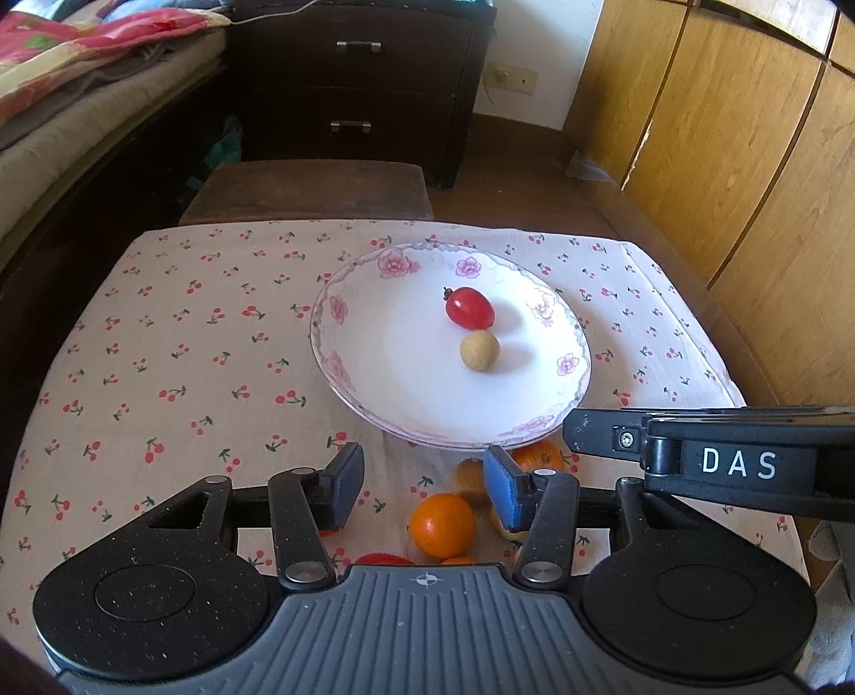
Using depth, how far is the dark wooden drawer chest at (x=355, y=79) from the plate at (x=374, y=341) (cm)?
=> about 73.9 centimeters
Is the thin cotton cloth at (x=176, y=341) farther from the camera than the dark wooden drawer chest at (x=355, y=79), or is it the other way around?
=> the dark wooden drawer chest
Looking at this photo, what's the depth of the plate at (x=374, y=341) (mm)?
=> about 268 millimeters
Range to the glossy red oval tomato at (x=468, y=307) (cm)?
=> about 27.6 centimeters
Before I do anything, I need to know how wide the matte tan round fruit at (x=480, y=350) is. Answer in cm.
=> about 2.5 centimeters
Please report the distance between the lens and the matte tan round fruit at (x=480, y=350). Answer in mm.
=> about 252 millimeters
